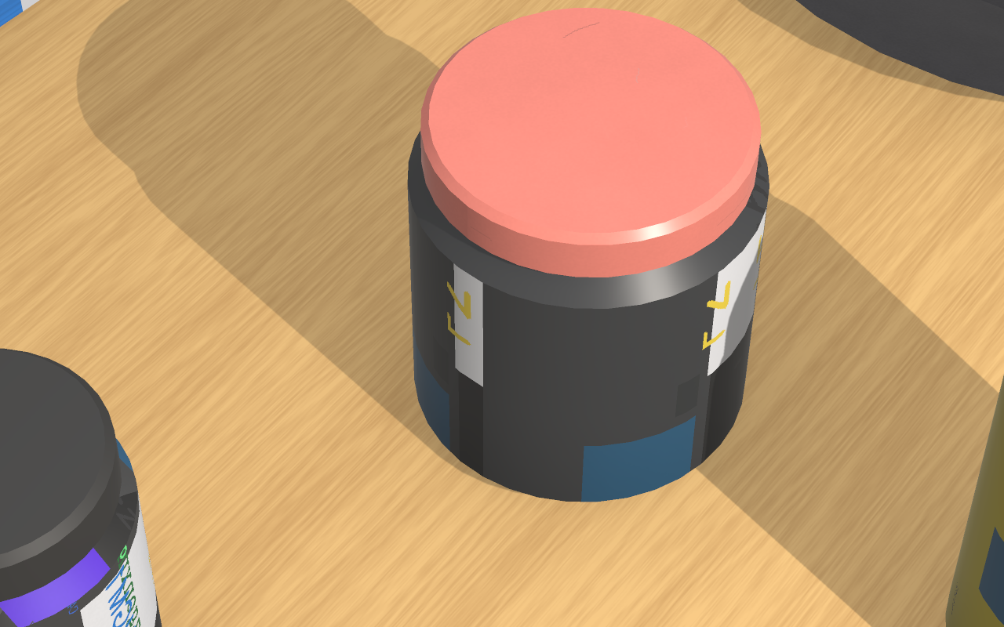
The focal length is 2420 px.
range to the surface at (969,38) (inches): 28.8
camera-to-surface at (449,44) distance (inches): 29.4
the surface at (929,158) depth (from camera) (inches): 28.1
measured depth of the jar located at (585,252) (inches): 21.9
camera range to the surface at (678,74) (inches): 23.3
